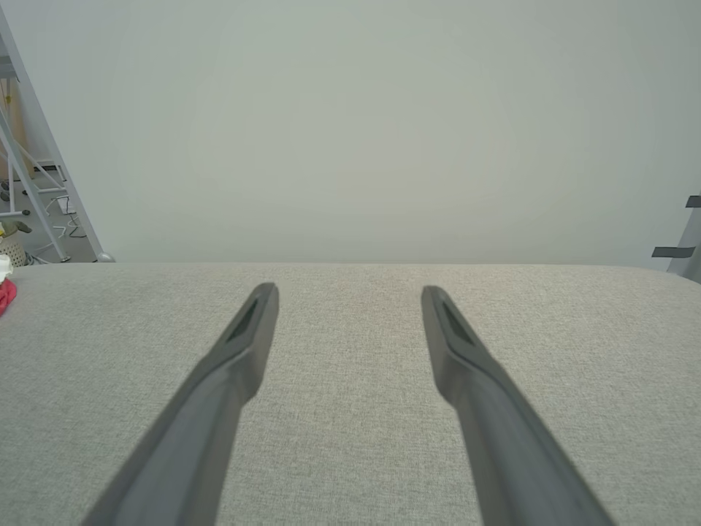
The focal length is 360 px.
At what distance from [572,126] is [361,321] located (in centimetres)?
45.8

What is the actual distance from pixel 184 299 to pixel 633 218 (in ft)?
2.303

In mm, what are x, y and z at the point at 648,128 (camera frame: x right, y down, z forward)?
(441, -199, 533)

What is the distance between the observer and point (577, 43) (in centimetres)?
49.2

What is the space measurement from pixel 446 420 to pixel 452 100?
474 millimetres

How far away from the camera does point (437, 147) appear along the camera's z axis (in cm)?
59.2

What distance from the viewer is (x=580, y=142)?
0.557 meters

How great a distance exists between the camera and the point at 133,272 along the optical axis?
1.603 ft

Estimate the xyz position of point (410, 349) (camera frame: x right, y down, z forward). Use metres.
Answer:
(0.053, 0.078, 0.323)

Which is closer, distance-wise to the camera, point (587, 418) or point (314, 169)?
point (587, 418)

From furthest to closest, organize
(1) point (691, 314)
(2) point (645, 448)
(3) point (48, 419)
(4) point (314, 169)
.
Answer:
(4) point (314, 169)
(1) point (691, 314)
(3) point (48, 419)
(2) point (645, 448)

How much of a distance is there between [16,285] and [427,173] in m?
0.648

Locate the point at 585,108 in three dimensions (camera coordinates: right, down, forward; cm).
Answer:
(34.7, -22.8, 53.2)

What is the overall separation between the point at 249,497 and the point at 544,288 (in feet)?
1.180

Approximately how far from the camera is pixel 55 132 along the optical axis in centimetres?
68.5

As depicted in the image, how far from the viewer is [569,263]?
0.658 meters

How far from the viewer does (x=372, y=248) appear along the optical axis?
70.6 cm

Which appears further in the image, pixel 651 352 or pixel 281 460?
pixel 651 352

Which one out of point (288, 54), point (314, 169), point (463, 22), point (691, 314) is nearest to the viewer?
point (691, 314)

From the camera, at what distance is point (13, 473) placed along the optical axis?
0.235 m

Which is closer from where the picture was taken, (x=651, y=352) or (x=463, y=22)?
(x=651, y=352)

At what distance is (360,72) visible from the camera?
1.809 ft

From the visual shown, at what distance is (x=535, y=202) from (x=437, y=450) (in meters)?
0.505
